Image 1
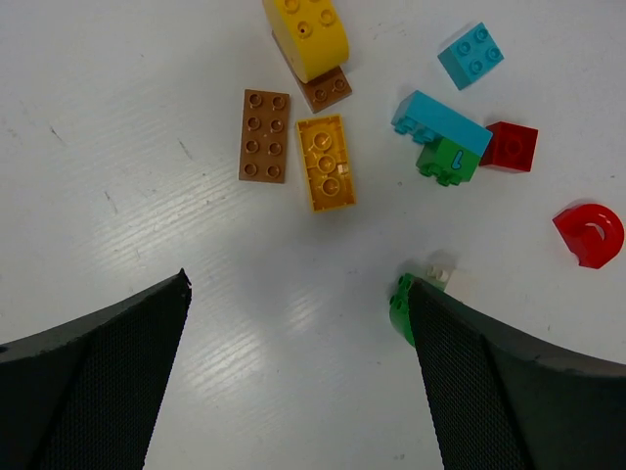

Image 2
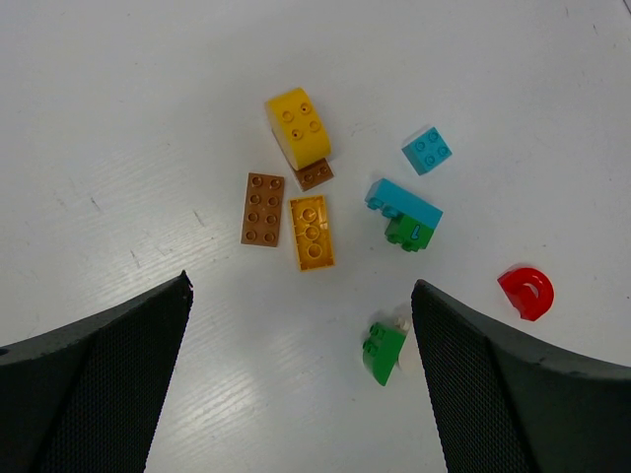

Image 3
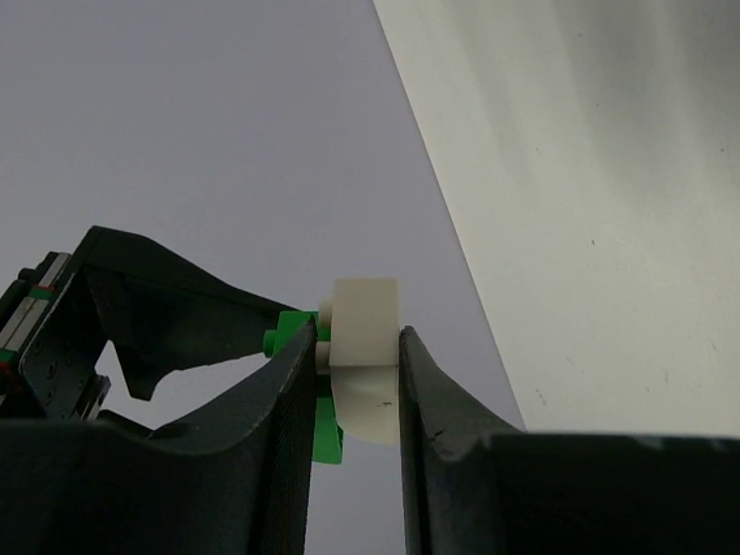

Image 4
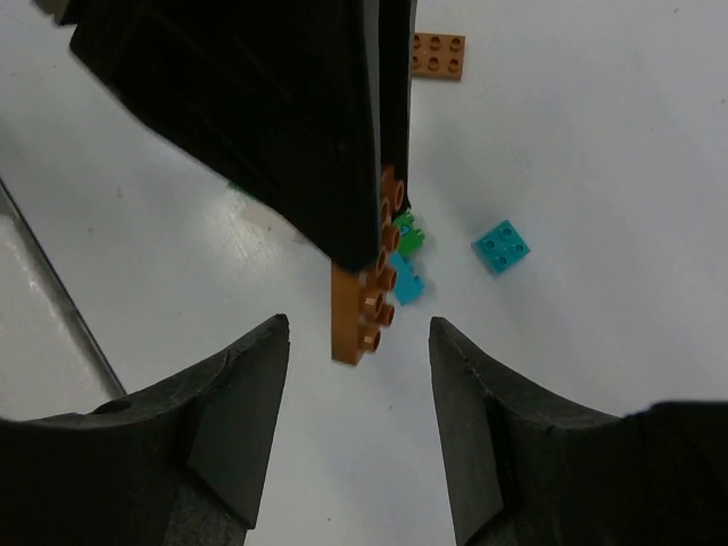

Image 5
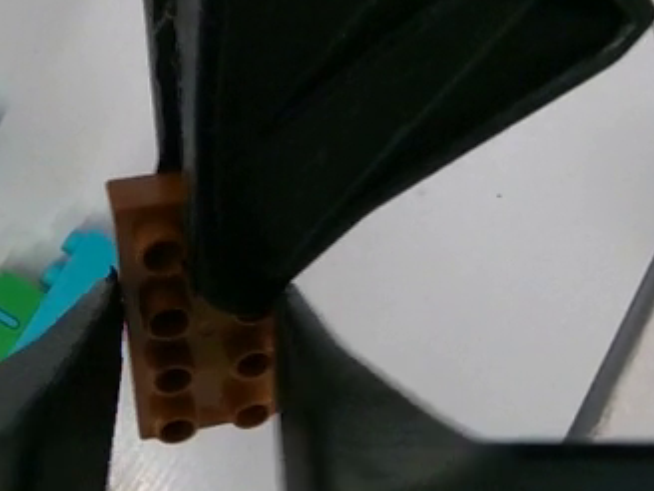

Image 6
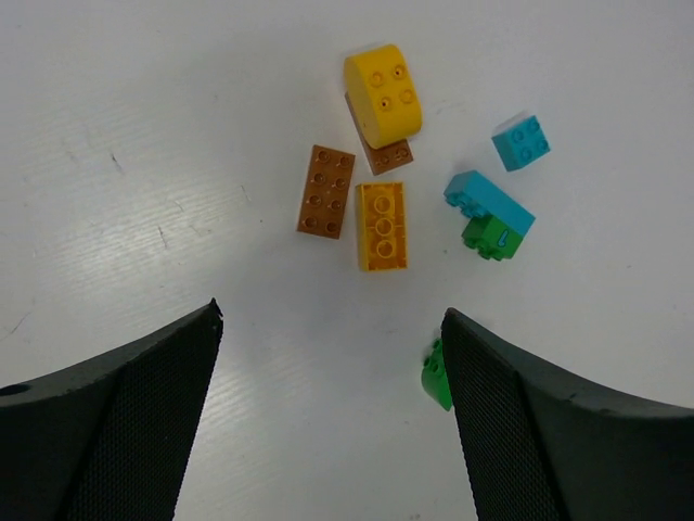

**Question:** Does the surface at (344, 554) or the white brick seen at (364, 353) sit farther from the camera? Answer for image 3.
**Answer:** The surface at (344, 554)

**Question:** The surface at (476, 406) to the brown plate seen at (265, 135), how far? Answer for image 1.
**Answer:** About 22.5 centimeters

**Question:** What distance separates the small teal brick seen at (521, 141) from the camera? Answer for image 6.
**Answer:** About 32.6 centimeters

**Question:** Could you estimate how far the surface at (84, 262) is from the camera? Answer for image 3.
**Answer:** About 17.8 centimeters

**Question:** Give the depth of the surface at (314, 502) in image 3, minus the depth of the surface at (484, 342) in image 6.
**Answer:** 67.5 centimeters

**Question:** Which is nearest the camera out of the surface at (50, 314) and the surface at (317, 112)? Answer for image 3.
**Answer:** The surface at (50, 314)

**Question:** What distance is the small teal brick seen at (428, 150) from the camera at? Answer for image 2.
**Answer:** About 35.7 centimeters

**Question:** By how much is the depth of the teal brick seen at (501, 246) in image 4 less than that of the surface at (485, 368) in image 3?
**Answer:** 39.9 centimeters

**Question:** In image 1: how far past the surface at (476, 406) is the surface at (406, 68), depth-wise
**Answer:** About 19.9 centimeters

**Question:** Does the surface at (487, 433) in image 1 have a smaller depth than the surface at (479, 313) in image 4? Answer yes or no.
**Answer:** Yes

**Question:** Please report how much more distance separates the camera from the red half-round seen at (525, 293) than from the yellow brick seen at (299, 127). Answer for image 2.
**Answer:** About 5.9 centimeters

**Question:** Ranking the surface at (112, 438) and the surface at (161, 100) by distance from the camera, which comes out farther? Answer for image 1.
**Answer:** The surface at (161, 100)

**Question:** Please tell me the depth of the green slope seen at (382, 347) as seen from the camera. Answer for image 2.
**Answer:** About 33.4 centimeters

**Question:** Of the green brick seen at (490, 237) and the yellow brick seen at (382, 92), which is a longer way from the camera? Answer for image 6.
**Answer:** The green brick

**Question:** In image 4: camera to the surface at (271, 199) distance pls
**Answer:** About 12.1 centimeters

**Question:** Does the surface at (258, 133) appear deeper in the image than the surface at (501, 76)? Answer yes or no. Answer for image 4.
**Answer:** No

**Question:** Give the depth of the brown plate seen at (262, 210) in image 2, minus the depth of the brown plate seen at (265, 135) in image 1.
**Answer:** 7.2 centimeters

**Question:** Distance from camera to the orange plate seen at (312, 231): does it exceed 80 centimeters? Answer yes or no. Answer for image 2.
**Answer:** No

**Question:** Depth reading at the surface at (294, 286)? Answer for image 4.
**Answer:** About 37.3 centimeters

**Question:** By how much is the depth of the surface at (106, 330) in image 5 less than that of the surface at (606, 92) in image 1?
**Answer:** 18.4 centimeters

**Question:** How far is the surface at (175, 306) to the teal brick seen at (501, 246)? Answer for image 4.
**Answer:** About 27.3 centimeters

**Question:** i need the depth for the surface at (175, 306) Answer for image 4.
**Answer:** About 37.8 centimeters

